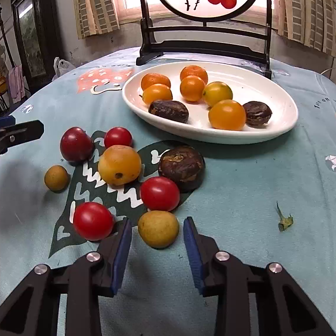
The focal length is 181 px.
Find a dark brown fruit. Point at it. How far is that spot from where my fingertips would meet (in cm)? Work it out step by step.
Where the fingertips would meet: at (159, 226), depth ≈ 12.9 cm
Dark brown fruit: at (181, 167), depth ≈ 14.3 cm
Ahead = object depth - fingertip depth = 14.3 - 12.9 = 1.4 cm
Right of the fingertips ≈ 1.7 cm
Down from the fingertips ≈ -4.4 cm
Total distance = √(ahead² + right² + down²) = √(1.4² + 1.7² + (-4.4)²) = 4.9 cm
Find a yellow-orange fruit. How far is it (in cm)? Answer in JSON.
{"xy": [120, 165], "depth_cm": 14.8}
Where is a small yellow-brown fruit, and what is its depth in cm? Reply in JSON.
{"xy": [158, 228], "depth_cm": 11.3}
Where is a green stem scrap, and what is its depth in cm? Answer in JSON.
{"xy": [285, 223], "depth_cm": 11.4}
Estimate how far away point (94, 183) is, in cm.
17.2
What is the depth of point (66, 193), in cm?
16.6
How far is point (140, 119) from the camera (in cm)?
23.0
